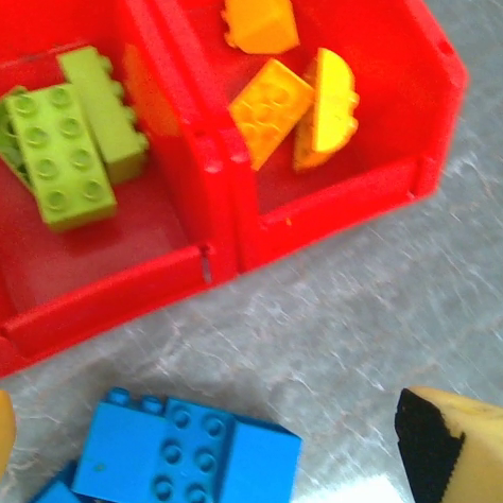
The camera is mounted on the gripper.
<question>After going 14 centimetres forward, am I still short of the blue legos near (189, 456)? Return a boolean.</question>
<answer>False</answer>
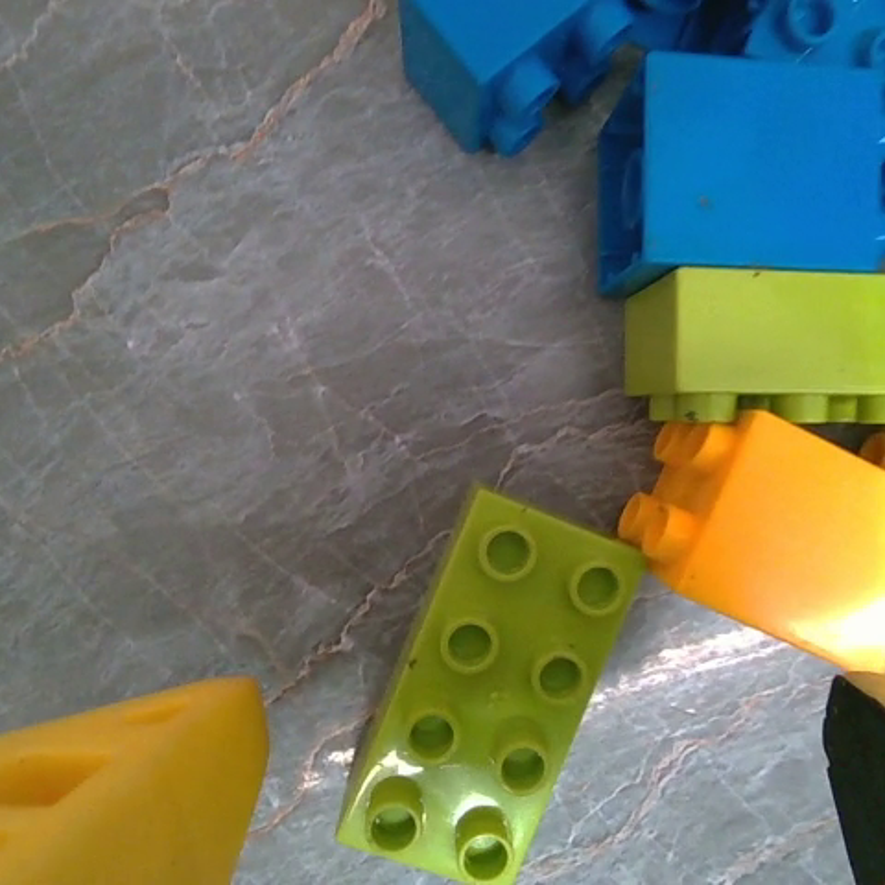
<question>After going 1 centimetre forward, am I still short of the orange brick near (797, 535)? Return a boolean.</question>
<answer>True</answer>
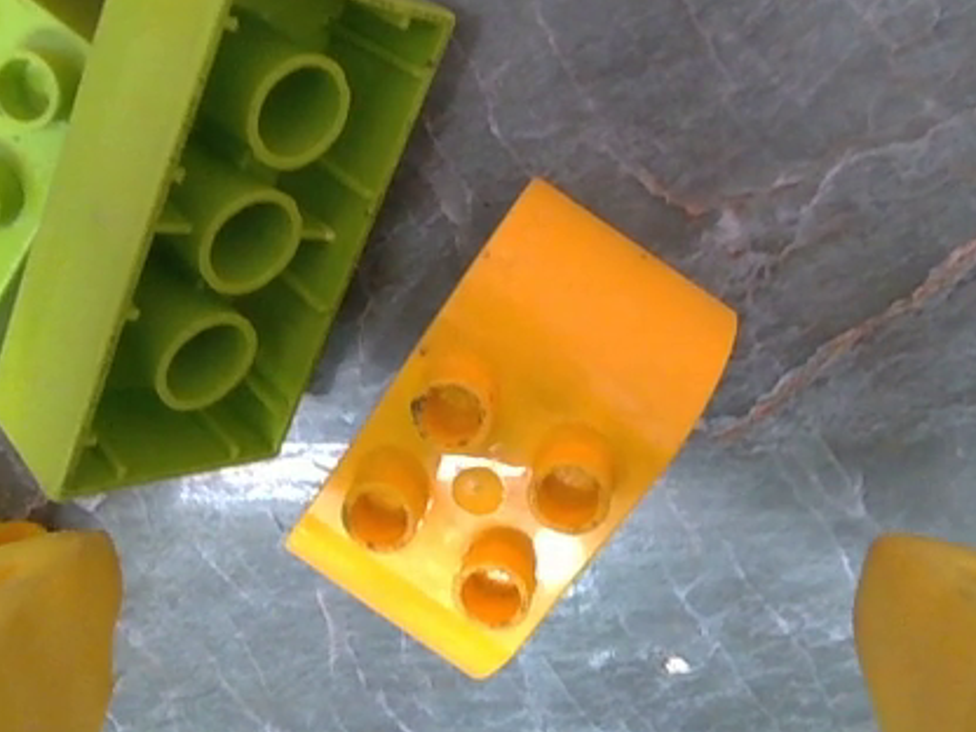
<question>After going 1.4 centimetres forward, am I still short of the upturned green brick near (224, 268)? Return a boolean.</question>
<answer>True</answer>
